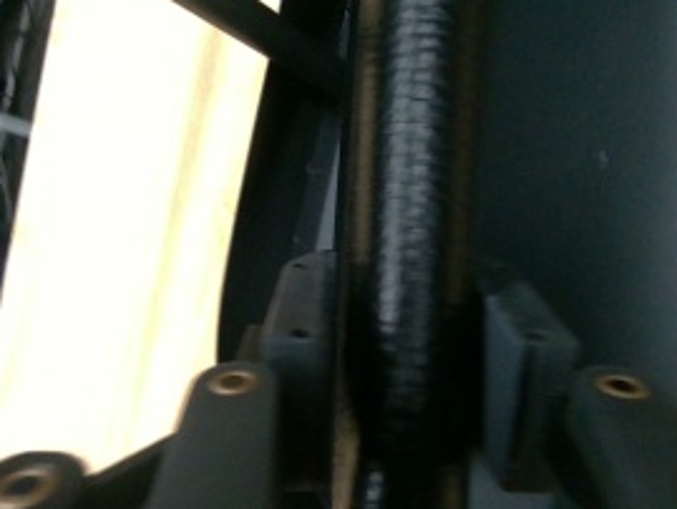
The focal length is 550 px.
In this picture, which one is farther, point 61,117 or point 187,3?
point 61,117

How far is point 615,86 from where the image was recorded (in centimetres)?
14.3

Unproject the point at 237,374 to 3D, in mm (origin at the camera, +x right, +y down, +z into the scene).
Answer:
(-14, 16, 75)

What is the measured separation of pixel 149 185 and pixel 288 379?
199 millimetres

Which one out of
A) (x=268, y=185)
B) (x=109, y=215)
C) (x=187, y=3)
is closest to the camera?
(x=187, y=3)

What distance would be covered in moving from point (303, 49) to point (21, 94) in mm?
1530

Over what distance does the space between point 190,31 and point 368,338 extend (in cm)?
20.8

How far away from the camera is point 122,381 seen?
252 mm

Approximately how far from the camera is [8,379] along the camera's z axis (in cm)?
31.4

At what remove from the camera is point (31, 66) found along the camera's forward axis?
4.646 feet

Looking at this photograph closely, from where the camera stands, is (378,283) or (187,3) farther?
(187,3)

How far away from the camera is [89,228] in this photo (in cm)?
27.9

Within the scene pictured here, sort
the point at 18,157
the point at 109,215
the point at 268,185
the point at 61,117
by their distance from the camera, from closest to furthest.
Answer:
the point at 268,185, the point at 109,215, the point at 61,117, the point at 18,157

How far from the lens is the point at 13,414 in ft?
1.009

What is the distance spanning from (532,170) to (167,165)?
16.3cm

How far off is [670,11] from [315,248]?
0.398 ft

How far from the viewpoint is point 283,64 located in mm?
160

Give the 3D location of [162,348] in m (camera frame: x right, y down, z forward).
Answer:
(-0.077, 0.041, 0.238)

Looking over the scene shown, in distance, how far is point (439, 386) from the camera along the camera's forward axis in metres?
0.087

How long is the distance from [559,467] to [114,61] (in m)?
0.281

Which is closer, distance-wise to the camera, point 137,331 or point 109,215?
point 137,331

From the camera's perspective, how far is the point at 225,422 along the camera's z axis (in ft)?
0.213

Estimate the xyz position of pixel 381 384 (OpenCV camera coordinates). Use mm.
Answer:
(7, 21, 87)
